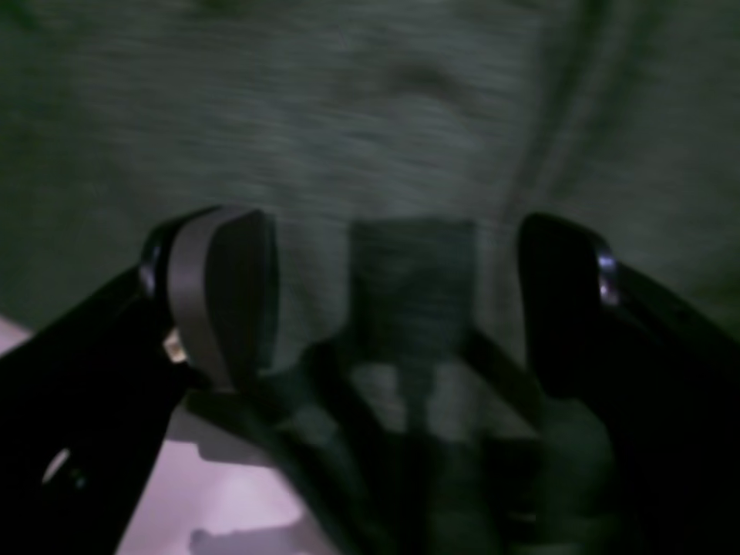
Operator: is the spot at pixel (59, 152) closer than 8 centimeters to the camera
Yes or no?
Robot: No.
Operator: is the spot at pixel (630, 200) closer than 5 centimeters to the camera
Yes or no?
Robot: No.
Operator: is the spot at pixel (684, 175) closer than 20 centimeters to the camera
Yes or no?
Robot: Yes.
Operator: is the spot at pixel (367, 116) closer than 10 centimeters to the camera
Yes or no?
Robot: No.
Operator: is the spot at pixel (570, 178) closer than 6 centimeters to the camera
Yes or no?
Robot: No.
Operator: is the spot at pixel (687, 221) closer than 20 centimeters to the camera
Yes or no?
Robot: Yes.
